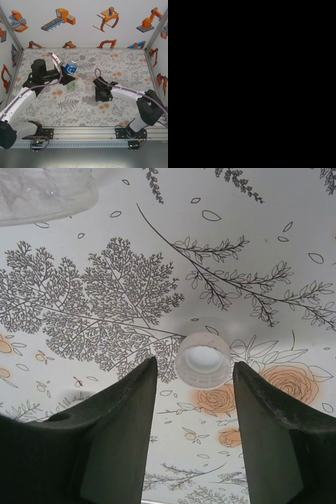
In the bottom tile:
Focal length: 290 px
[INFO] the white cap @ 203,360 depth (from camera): 0.15m
